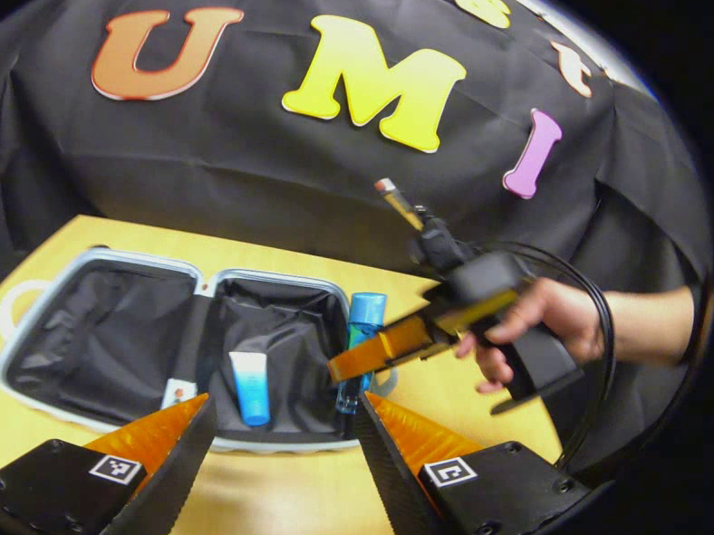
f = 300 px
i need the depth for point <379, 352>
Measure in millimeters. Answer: 253 millimeters
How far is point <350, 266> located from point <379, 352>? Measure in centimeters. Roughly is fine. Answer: 47 centimeters
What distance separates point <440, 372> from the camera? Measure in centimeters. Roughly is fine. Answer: 51 centimeters
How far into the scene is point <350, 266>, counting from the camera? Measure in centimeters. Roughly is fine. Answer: 72 centimeters
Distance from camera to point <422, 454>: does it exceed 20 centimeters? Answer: no
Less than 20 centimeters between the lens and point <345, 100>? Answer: no
